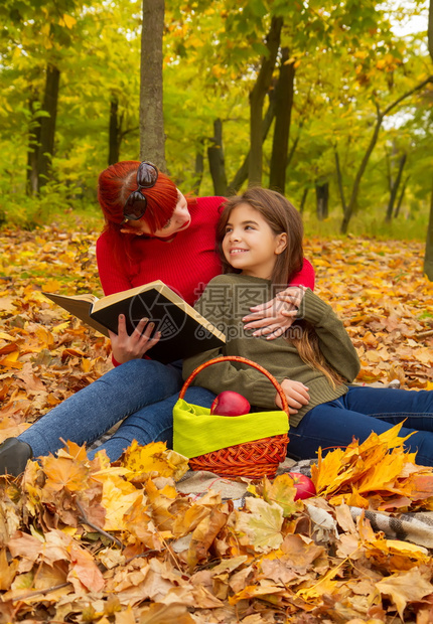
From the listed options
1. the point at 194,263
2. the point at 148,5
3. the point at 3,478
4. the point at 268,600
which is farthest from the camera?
the point at 148,5

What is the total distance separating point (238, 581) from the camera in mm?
1418

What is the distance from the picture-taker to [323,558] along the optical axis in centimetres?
156

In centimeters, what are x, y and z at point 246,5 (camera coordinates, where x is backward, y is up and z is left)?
(-591, 337, -33)

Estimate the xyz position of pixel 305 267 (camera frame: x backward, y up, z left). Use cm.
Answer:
(-286, 24, -47)

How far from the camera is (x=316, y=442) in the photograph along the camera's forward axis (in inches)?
87.1

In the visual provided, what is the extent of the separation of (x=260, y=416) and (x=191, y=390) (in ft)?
1.76

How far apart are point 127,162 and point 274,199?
0.72 m

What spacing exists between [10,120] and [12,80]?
3.78 feet

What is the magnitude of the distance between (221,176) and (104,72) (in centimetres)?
334

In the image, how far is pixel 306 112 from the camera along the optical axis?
1177 centimetres

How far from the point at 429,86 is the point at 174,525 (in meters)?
12.2

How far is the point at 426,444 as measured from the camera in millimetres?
2113

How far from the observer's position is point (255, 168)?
7750 millimetres

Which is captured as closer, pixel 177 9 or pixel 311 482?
pixel 311 482

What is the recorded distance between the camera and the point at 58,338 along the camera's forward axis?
12.2 ft

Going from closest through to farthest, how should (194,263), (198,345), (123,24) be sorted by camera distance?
1. (198,345)
2. (194,263)
3. (123,24)

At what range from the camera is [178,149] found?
14156mm

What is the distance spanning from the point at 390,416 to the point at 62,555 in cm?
151

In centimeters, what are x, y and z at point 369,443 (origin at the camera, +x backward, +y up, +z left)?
(-194, -47, -55)

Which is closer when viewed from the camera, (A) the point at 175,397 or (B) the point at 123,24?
(A) the point at 175,397

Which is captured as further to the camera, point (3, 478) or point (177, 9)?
point (177, 9)

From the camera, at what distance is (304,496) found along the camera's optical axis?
183cm
